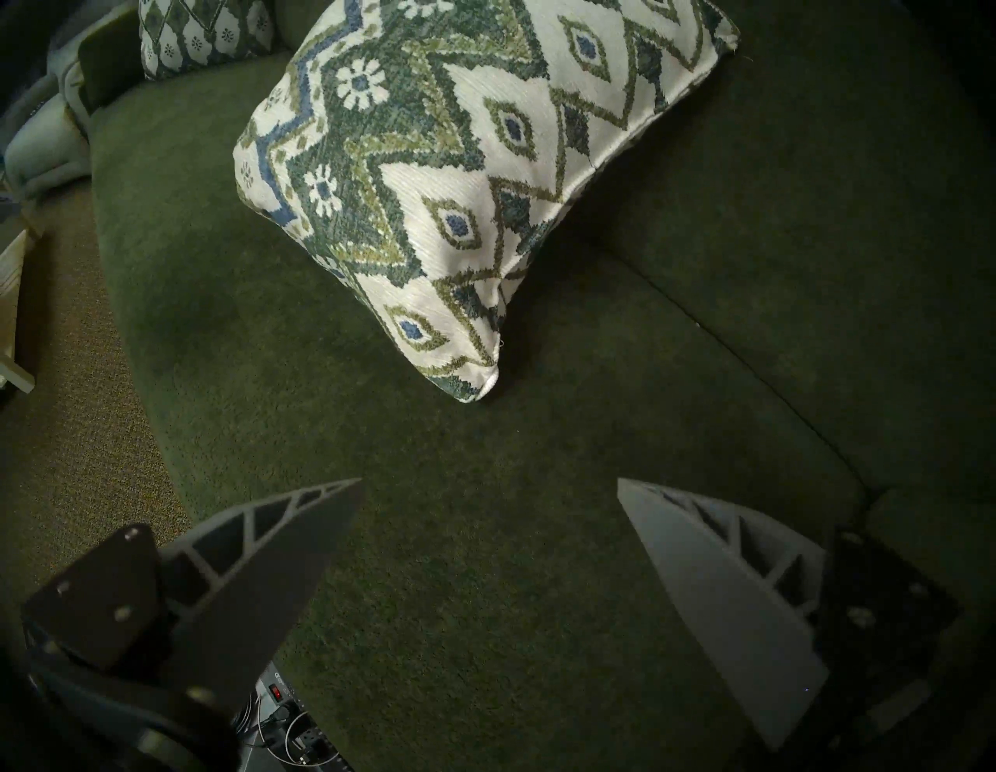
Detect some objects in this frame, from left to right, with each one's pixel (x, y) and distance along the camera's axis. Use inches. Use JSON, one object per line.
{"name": "patterned throw pillow", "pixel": [423, 153], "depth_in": 9.4}
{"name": "green sofa", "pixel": [777, 302], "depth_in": 13.6}

